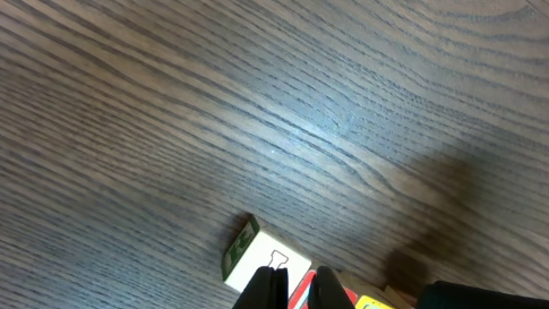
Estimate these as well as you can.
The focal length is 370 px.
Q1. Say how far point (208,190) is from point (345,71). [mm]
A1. Approximately 95 mm.

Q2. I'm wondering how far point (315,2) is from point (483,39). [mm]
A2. Approximately 103 mm.

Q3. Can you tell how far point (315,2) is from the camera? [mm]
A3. Approximately 190 mm.

